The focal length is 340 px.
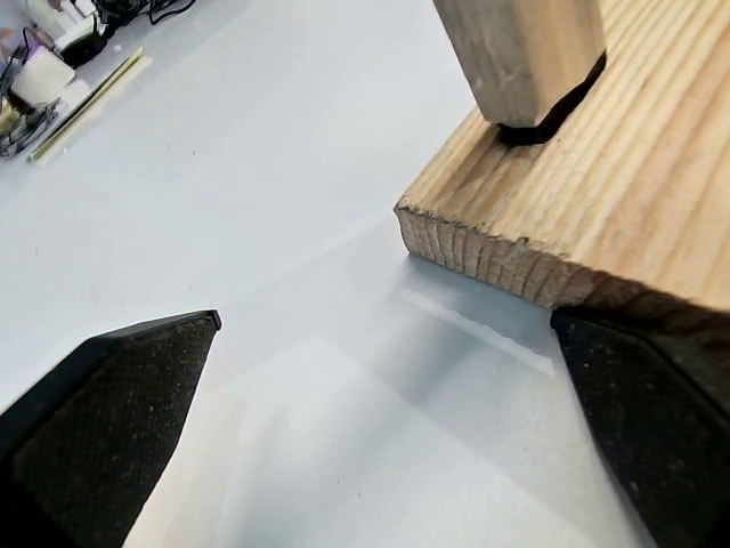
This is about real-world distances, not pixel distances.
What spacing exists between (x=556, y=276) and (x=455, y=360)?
0.118 ft

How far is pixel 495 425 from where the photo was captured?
0.09 meters

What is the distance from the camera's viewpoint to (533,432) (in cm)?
8.6

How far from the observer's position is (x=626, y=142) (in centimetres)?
8.9

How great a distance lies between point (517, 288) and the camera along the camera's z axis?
10.2 cm

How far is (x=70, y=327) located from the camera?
18.9cm

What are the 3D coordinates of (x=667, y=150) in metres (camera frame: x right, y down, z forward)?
(0.072, -0.035, 0.084)

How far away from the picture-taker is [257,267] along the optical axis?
0.519 feet

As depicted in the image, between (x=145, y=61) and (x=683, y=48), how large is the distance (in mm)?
589

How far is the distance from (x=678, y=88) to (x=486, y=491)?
0.12 m

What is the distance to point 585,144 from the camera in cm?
9.4

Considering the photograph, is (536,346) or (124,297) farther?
(124,297)

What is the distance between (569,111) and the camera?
102 millimetres

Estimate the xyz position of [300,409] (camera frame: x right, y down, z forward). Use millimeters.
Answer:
(-24, 37, 112)

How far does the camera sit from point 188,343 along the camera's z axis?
0.09 metres

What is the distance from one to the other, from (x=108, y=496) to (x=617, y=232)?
0.374 ft

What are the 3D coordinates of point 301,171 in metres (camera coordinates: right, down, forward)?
(-0.039, -0.067, 0.188)

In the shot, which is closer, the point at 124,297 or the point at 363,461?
the point at 363,461

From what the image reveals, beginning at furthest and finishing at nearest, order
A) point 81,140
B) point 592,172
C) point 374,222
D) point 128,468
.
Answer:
1. point 81,140
2. point 374,222
3. point 592,172
4. point 128,468

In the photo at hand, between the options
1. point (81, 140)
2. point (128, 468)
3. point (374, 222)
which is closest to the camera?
point (128, 468)

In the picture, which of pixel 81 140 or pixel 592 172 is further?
pixel 81 140

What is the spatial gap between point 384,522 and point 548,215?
8.7cm

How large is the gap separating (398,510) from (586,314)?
6.7cm
